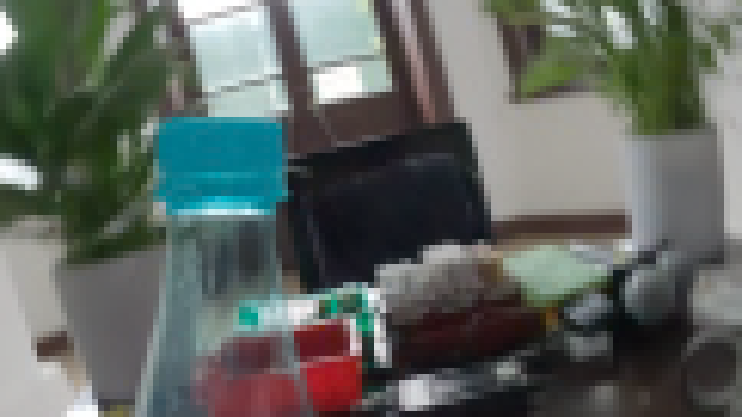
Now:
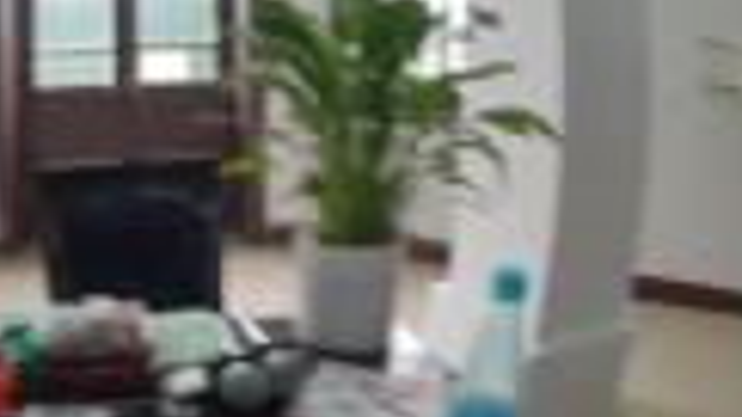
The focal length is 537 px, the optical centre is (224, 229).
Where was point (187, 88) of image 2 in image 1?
[367, 102]
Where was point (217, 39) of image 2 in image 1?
[384, 46]
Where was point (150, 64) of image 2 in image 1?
[324, 84]
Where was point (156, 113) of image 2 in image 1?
[342, 132]
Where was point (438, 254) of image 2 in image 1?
hidden
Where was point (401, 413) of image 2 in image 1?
out of view
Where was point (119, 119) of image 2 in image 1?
[303, 145]
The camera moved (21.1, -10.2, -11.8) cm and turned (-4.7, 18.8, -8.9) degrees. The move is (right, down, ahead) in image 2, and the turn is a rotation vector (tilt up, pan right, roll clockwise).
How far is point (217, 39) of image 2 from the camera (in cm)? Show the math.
Same point in image 1: (384, 46)
Lens distortion: too large to triangulate
Depth ~ 376.0 cm
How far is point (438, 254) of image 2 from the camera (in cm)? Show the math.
Same point in image 1: hidden, so can't triangulate
Depth ~ 349.5 cm
